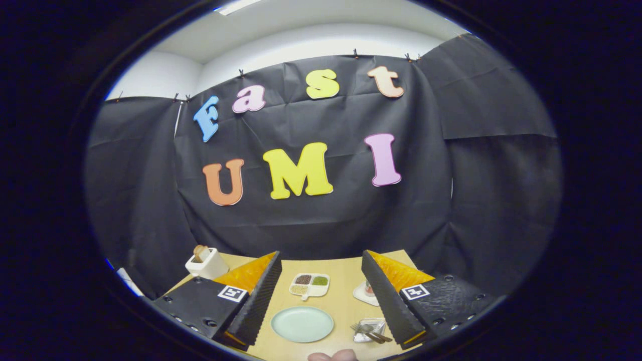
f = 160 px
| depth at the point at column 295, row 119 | 791 mm |
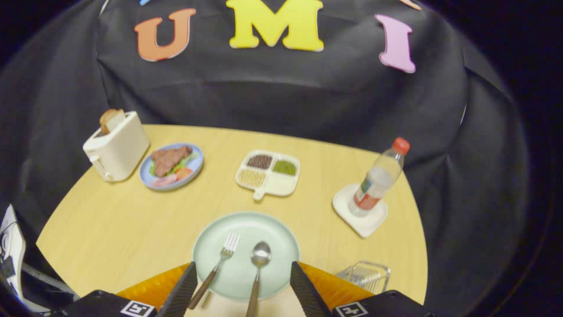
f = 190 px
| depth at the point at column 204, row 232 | 313 mm |
